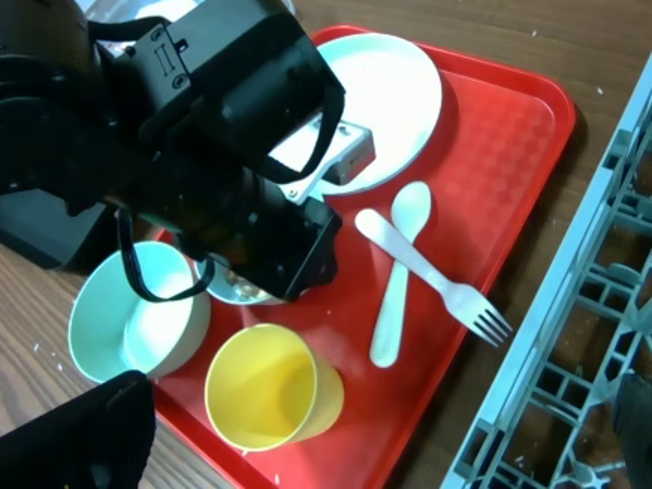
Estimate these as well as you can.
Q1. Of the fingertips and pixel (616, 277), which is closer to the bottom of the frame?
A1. the fingertips

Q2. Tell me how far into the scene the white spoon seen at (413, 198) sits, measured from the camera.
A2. about 41.4 centimeters

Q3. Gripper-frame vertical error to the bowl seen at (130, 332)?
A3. 20.2 centimeters down

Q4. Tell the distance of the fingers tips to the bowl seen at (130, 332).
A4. about 41.4 centimeters

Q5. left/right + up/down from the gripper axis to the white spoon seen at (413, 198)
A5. 2.3 centimeters to the right; 8.5 centimeters down

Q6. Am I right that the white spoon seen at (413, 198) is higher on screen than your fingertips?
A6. yes

